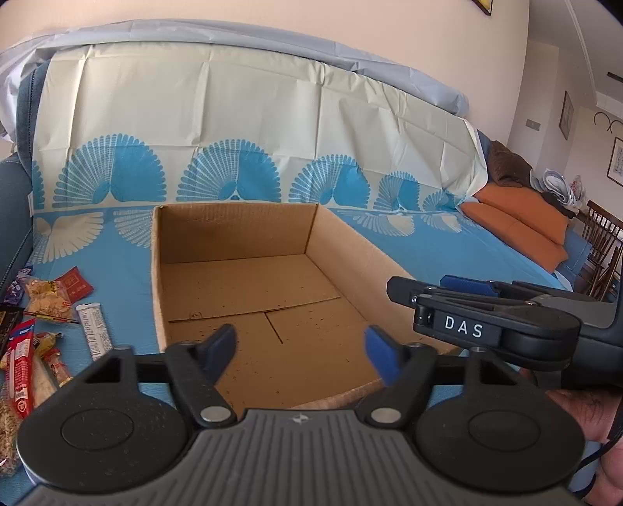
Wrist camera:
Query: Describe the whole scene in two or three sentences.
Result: A cardboard box sits on a sofa draped with a blue and cream cover that has a shell-like fan pattern, with a pile of packaged snacks to its left. Dark gripper parts fill the bottom of the view, and a hand holds another black device marked DAS on the right. Orange cushions and wooden chairs can be seen in the background.
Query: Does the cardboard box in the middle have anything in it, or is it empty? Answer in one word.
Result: Empty
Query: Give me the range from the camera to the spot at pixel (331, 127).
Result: Somewhere near 0.752 m.
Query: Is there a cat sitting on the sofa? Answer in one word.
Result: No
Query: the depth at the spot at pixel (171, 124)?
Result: The camera is 0.549 m from the spot at pixel (171, 124).
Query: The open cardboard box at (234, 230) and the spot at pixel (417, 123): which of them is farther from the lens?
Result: It's the spot at pixel (417, 123).
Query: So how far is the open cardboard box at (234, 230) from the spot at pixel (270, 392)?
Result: Just about 0.257 m.
